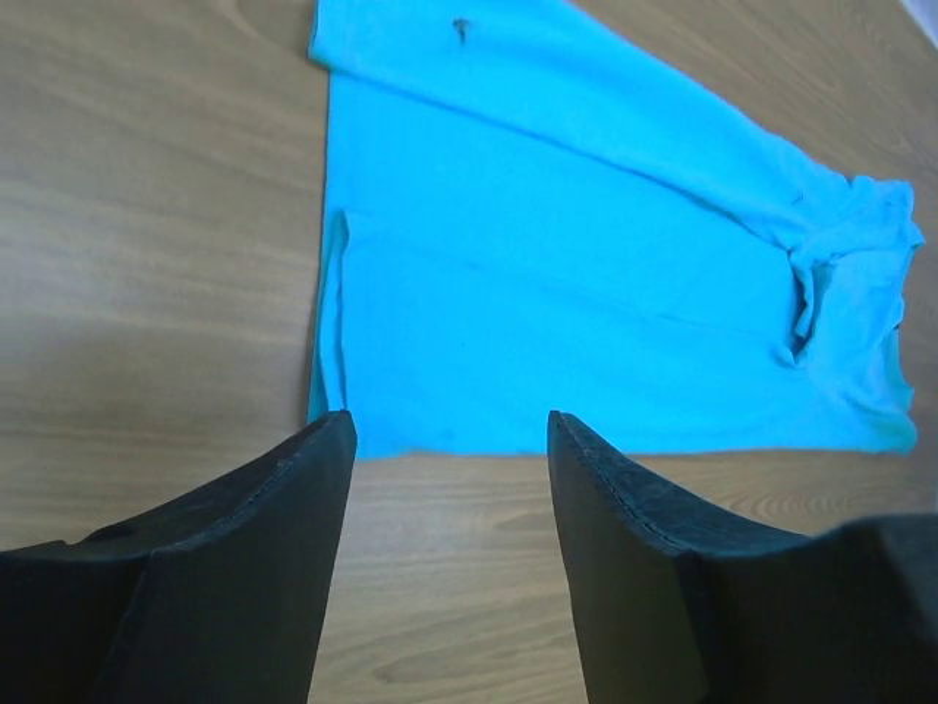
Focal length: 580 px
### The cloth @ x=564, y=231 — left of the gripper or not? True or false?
false

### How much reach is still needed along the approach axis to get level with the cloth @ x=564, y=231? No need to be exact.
~18 cm

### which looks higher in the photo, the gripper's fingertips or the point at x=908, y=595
the gripper's fingertips

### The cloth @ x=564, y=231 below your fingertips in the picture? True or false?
false

